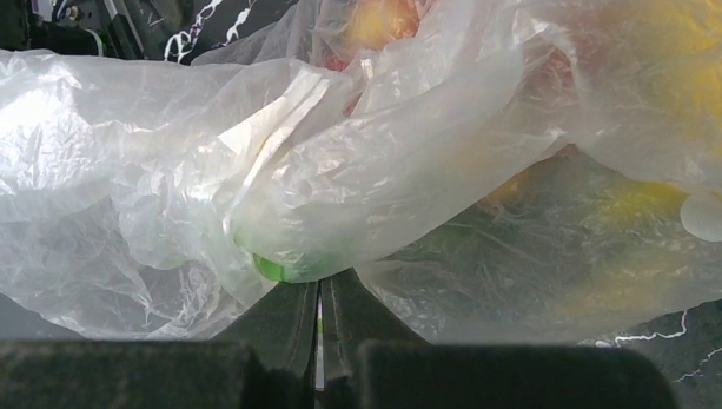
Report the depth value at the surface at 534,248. ~5.7 inches
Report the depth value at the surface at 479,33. ~4.2 inches
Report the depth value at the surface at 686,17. ~3.9 inches
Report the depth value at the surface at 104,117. ~4.1 inches
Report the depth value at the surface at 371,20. ~8.6 inches
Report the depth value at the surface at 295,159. ~3.7 inches
